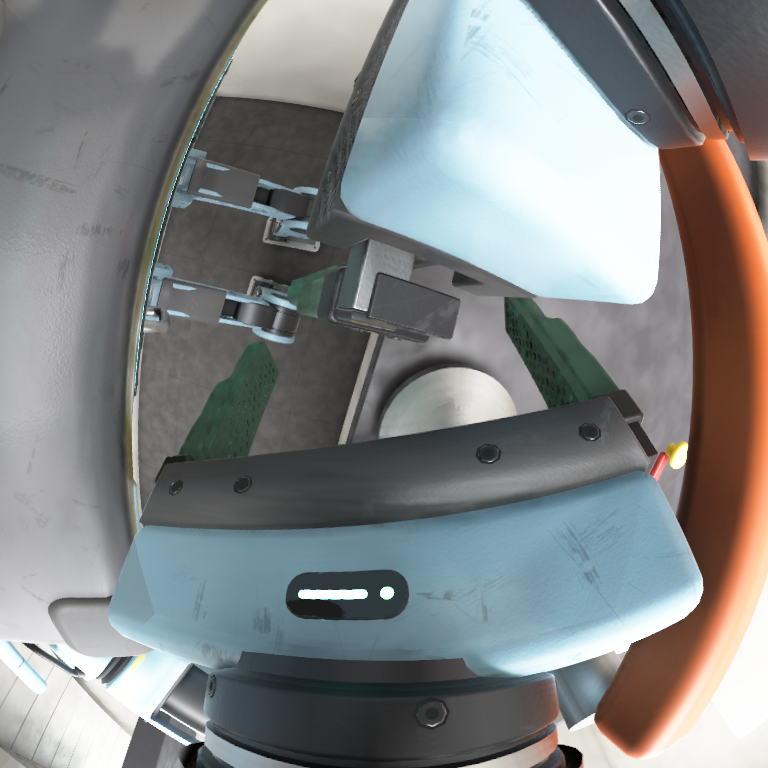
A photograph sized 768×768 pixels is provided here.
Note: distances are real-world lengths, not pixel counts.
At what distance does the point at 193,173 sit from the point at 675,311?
0.692m

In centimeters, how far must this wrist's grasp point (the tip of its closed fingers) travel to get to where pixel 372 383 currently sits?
11.4

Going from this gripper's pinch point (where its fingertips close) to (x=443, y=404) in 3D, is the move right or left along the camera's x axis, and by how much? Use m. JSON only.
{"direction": "right", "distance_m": 0.041}

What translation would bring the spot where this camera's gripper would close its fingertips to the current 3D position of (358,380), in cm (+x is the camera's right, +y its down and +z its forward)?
(-8.2, 1.2, 94.3)

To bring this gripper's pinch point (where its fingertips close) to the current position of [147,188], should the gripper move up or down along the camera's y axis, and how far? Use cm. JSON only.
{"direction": "up", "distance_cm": 1.8}

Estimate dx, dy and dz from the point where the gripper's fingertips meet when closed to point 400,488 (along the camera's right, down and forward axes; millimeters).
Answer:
(3, 41, -93)

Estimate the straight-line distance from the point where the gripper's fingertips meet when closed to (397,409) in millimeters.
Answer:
95

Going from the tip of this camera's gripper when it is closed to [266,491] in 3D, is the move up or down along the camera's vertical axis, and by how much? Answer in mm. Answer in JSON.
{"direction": "down", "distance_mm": 45}

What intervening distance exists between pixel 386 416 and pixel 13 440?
0.215m

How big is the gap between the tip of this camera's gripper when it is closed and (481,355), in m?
0.135

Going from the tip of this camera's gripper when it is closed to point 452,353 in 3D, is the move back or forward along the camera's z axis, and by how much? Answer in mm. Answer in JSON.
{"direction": "forward", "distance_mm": 109}

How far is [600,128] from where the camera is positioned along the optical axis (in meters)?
0.028

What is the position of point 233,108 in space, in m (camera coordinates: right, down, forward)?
(-0.552, -1.011, 0.867)

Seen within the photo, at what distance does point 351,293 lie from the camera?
6.1 cm

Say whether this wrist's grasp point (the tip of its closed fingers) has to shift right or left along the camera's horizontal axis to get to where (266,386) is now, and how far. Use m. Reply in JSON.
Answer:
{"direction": "left", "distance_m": 0.053}

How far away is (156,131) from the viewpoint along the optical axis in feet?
0.147

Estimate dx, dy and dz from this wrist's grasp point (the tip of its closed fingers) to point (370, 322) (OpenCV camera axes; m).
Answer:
(-0.002, 0.011, -0.089)

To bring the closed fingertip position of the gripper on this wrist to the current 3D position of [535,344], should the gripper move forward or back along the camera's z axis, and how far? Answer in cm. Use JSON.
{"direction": "back", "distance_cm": 4.3}

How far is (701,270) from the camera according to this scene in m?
0.059

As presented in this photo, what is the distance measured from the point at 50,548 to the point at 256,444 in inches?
48.93
